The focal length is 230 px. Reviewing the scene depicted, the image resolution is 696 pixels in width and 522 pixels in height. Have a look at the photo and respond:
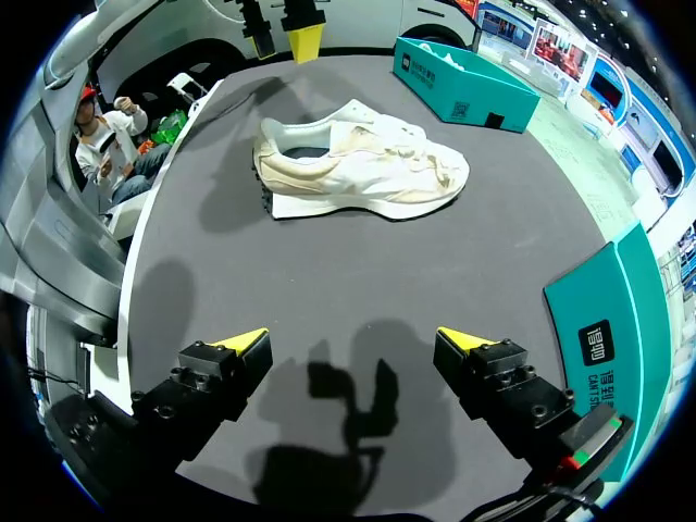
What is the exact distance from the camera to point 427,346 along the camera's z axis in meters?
0.22

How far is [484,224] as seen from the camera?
0.30 metres

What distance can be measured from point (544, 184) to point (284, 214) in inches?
20.83

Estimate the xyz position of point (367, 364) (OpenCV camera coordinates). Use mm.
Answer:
(17, 115, 212)

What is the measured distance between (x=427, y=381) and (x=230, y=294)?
0.24 metres

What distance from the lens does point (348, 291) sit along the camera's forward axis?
249 millimetres

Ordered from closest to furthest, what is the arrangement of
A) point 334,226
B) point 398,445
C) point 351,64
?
point 398,445 < point 334,226 < point 351,64

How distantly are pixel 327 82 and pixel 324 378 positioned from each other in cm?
69.6

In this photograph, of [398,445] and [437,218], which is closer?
[398,445]

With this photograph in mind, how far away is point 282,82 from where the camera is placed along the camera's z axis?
1.799 ft

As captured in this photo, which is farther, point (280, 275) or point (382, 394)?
point (280, 275)

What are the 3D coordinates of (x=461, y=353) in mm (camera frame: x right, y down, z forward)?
(47, 44, 83)

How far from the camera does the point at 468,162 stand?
1.200 feet

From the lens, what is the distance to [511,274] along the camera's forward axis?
0.852 feet

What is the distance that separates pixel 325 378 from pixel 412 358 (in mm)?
91

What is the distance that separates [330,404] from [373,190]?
235mm

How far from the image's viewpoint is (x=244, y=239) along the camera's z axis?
0.915 ft

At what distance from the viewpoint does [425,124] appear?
423 mm

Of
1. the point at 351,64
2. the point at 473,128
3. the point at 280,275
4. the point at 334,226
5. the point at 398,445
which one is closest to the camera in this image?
the point at 398,445

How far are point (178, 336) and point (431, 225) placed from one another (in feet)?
1.17

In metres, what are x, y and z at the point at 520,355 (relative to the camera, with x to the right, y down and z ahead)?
(0.065, 0.040, 0.064)

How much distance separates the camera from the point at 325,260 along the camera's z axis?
0.876ft

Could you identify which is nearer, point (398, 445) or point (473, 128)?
point (398, 445)
